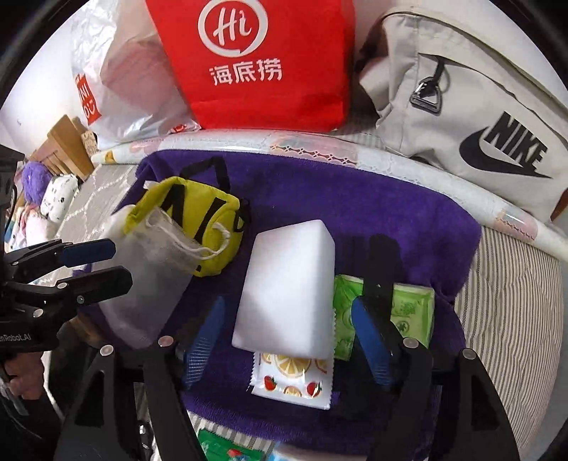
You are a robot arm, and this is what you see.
From the viewpoint of this photo, the purple towel at [358, 204] is 0.171 meters away.
The red paper bag at [251, 63] and the green packet at [413, 303] differ in depth, and the closer of them is the green packet.
The white sponge at [284, 316] is approximately 0.054 meters in width.
Looking through the camera, the white sponge at [284, 316] is about 0.107 meters away.
Measured point to point, the white sponge at [284, 316] and the green packet at [413, 303] are 0.082 meters apart.
